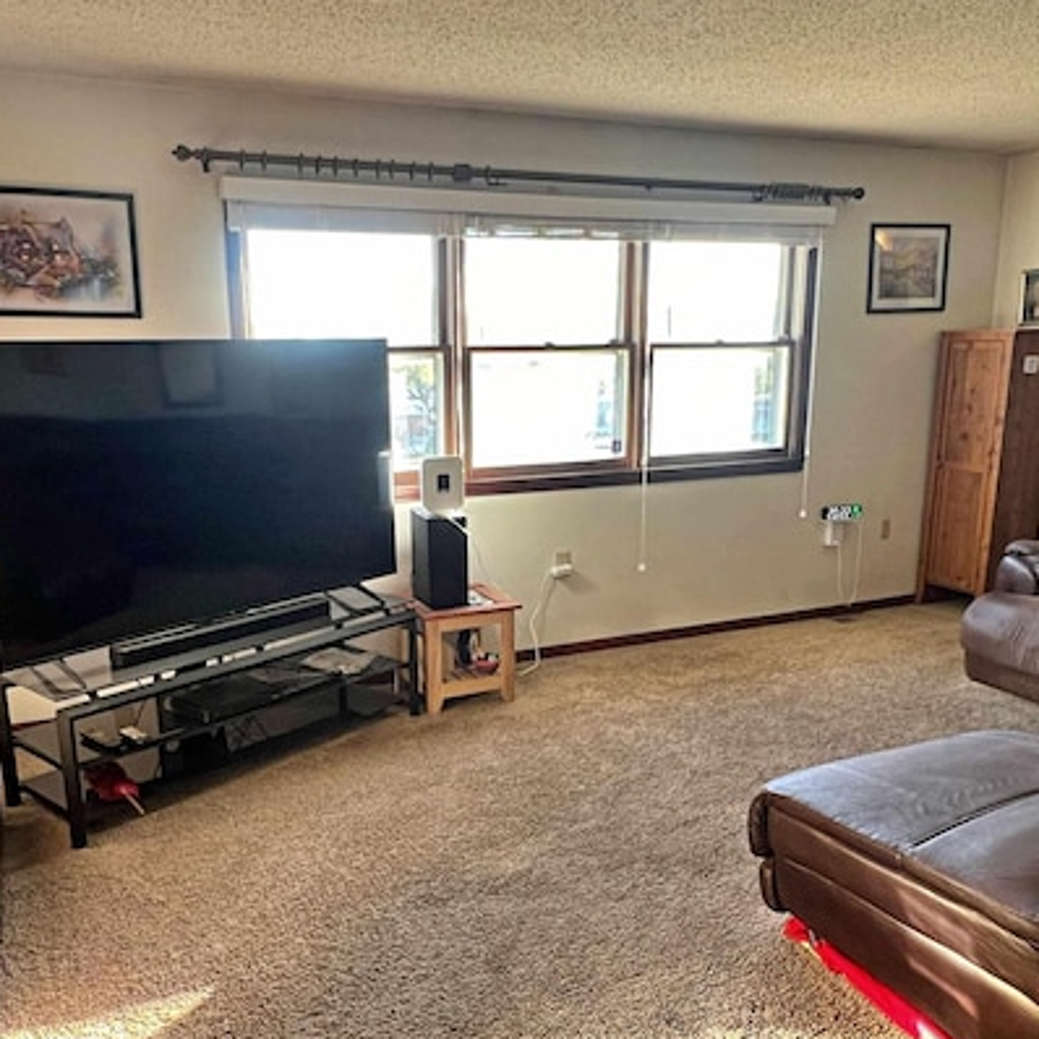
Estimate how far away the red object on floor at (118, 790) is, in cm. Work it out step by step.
Edge pixels: (84, 766), (144, 813)
True size ≈ 23.5 cm
Size in pixels = √((144 - 84)² + (813 - 766)²) = 76 px
Focal length ≈ 970 px
Depth = focal length · true size / size in pixels = 970 · 23.5 / 76 = 299.9 cm
